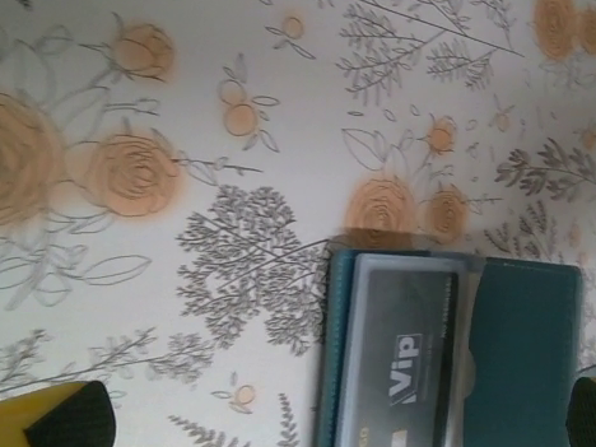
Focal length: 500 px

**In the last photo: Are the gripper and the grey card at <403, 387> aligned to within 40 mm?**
no

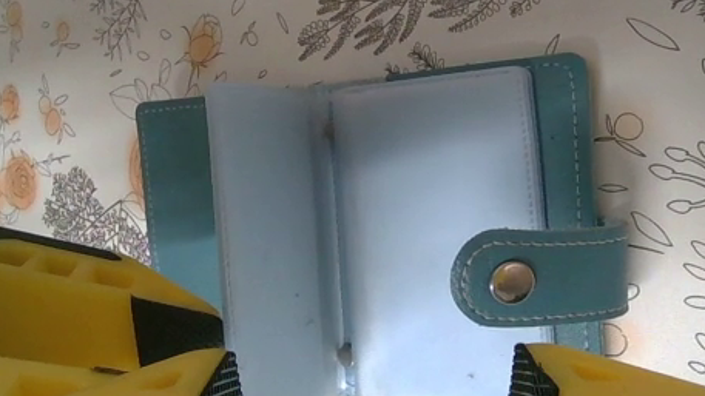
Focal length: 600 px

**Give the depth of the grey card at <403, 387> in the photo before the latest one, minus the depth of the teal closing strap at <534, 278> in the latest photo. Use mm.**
90 mm

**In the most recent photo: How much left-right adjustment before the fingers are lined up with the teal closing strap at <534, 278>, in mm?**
right 34 mm

